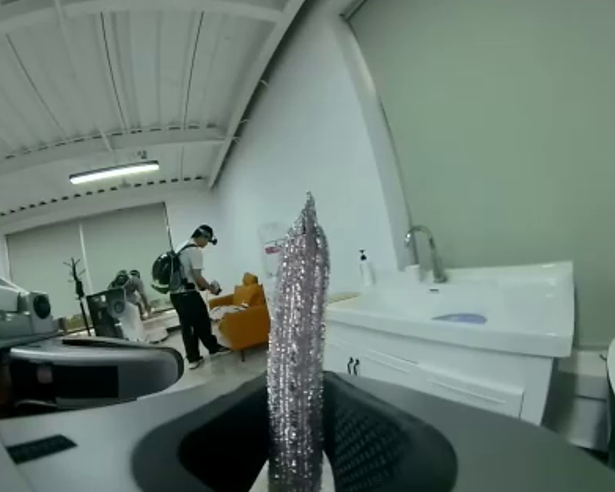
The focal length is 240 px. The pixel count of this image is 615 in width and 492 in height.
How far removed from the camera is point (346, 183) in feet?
4.705

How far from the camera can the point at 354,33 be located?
1297mm

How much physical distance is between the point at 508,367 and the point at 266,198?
7.867 ft

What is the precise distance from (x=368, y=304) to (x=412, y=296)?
0.205 metres

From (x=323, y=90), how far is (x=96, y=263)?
13.744 feet

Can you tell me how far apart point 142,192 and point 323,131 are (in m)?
3.581

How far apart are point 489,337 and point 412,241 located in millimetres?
903

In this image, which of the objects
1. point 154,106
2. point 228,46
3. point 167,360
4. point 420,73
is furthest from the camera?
point 154,106

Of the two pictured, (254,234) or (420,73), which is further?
(254,234)

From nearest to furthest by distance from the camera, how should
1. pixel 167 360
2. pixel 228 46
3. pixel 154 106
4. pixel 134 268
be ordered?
pixel 167 360 < pixel 228 46 < pixel 154 106 < pixel 134 268

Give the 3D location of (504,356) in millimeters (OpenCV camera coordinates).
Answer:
(417, 229, 395)

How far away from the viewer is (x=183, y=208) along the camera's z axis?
3870 millimetres

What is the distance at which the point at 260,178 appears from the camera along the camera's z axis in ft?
8.310

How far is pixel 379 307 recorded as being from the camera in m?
1.120

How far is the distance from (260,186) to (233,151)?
3.574 feet

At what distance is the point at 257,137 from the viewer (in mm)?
2443

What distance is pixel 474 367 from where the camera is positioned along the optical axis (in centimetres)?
45.7

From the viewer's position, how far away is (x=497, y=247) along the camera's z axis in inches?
35.07

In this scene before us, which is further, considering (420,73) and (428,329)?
(420,73)

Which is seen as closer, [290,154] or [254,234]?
[290,154]

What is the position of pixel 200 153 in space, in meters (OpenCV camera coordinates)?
(-1.622, -1.426, 3.325)

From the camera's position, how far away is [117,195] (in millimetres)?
3360

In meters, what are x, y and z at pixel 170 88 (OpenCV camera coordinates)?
(-1.335, -1.565, 1.913)
